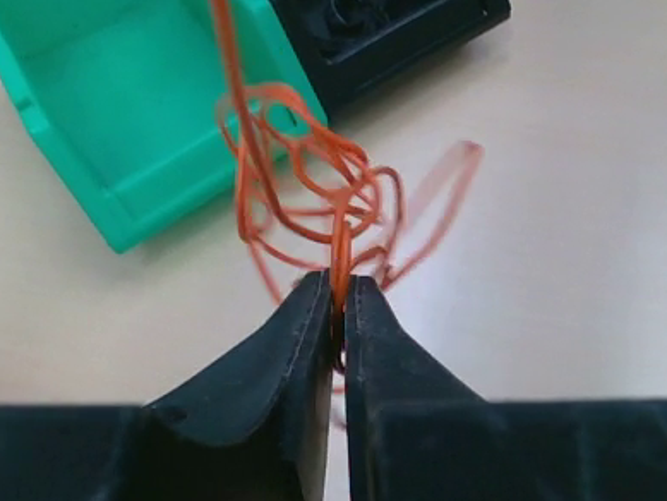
Report the point-to-point distance between the green bin at <96, 48> and the point at <559, 465>. Tell me briefly.
Around 0.429m, point to point.
Report the point-to-point distance between the point at <511, 117> and the point at <328, 342>. Tell me briefly.
Around 0.287m, point to point.
Report the point-to-point distance between the point at <602, 194> and the point at <660, 52>. Tell me briefly.
Around 0.106m, point to point.
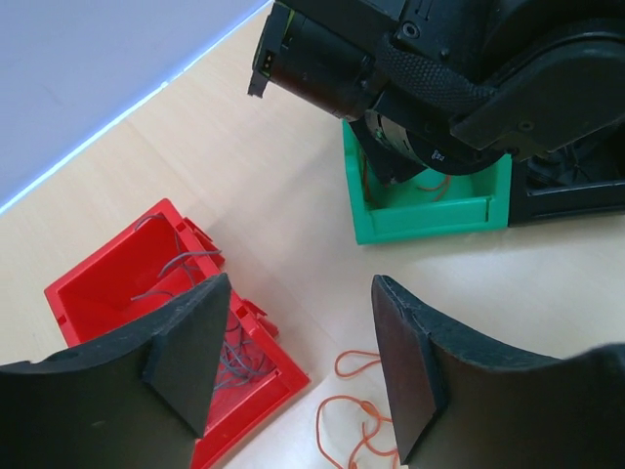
Report the point-to-point distance between the point at <330, 281> and the red bin at <97, 293>. Tell me briefly.
Around 0.197m, point to point.
Report the point-to-point distance between the point at <334, 369> and the point at <131, 293>. Tell me briefly.
Around 0.194m, point to point.
Report the point-to-point distance between the point at <165, 194> and the point at <602, 228>. Tell me briefly.
Around 0.414m, point to point.
